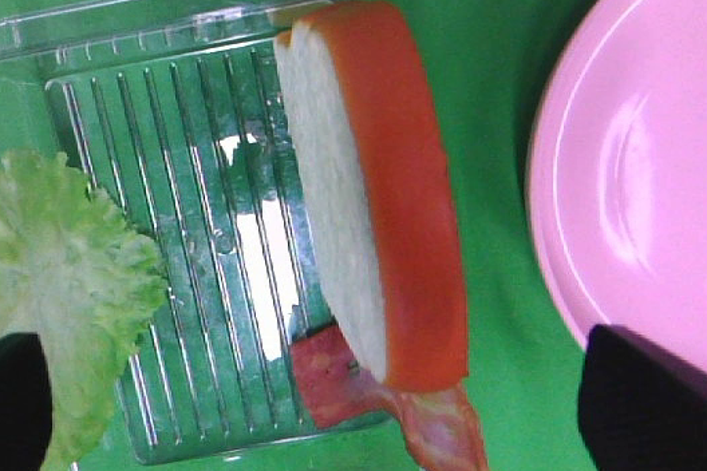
### If the lettuce were nudged slightly rightward in the image, would it get farther sideways from the bacon strip?
1: yes
2: no
2

### The arm nudges the bacon strip directly toward the lettuce. In which image direction does the bacon strip move, right or left?
1: left
2: right
1

### With scissors working up from the picture's bottom, which of the bacon strip or the lettuce do they reach first?
1: the lettuce
2: the bacon strip
2

